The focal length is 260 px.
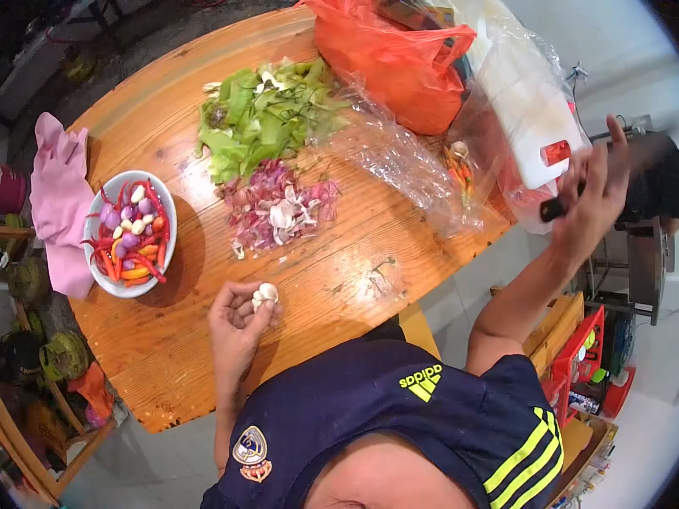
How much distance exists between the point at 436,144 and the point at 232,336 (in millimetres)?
415

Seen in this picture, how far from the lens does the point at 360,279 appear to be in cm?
36.1

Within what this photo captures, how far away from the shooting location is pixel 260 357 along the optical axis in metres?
0.33

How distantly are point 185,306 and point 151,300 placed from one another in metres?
0.06

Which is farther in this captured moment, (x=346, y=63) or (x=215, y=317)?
(x=346, y=63)

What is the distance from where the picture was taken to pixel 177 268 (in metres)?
0.30

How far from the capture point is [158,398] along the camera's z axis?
0.28 meters

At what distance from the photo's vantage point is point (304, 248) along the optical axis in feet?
1.13

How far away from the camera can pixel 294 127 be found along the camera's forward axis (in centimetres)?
30.1

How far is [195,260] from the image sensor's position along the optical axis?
308 millimetres

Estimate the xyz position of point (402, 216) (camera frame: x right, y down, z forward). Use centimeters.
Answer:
(9.3, -5.6, 37.5)

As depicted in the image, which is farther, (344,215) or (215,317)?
(344,215)

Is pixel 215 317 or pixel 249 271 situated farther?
pixel 249 271

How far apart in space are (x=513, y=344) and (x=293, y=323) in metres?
0.31

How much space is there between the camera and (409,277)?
1.231ft

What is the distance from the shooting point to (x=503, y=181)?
0.38 metres

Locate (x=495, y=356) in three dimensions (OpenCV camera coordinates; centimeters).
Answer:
(21.5, 13.9, 29.0)

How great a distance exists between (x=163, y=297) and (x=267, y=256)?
0.16m

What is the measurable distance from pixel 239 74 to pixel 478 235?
45.4cm

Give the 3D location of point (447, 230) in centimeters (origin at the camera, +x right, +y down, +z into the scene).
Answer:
(17.2, -3.8, 38.8)

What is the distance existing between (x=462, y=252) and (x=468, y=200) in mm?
86
